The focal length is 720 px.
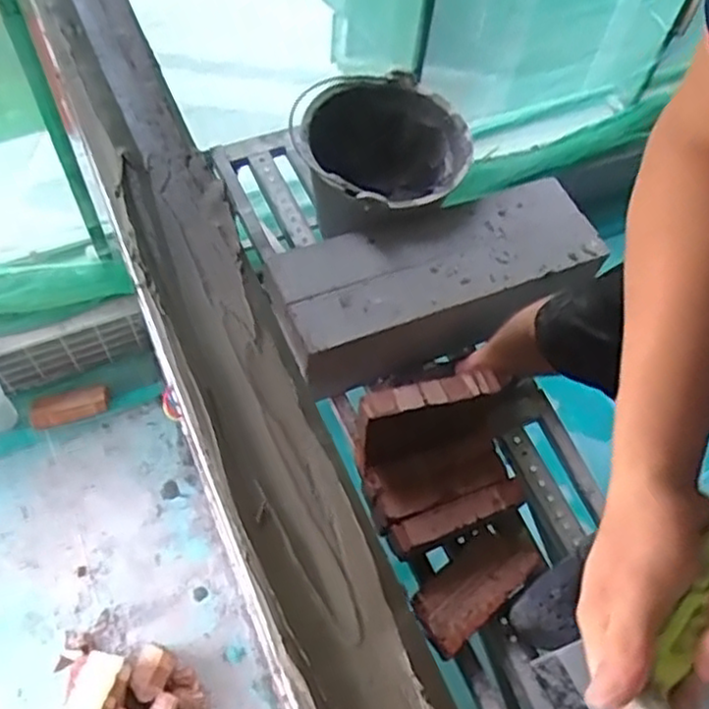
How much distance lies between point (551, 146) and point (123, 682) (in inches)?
84.51

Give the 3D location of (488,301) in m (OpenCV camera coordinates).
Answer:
(0.232, -0.091, 1.244)

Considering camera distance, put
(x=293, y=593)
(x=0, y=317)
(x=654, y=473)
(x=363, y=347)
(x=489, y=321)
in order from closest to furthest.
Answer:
(x=654, y=473), (x=293, y=593), (x=363, y=347), (x=489, y=321), (x=0, y=317)

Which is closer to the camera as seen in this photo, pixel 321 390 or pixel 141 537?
pixel 321 390

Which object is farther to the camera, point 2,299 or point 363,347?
point 2,299

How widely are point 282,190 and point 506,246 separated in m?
0.538

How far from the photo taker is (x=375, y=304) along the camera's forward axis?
1190mm

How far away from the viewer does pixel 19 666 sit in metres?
1.813

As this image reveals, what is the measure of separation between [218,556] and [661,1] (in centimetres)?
230.0

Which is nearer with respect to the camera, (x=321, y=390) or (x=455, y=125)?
(x=321, y=390)

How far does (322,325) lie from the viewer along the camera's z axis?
3.772 ft

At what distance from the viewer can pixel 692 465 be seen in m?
0.409

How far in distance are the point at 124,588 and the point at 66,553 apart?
18.7cm

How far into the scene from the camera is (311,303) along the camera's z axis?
1164mm

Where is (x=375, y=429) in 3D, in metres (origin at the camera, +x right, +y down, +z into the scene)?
(0.032, 0.114, 1.087)

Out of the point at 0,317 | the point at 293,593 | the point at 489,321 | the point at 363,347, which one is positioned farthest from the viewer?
the point at 0,317

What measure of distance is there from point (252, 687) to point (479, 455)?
1.067 m

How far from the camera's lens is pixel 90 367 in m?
2.161

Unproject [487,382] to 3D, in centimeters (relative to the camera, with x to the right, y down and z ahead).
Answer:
(20.5, 4.3, 110.7)

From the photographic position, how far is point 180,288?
2.018 feet

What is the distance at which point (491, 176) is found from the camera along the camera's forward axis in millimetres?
2456

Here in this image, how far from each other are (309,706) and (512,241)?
0.974 meters

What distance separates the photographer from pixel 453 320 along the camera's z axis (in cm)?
124.5
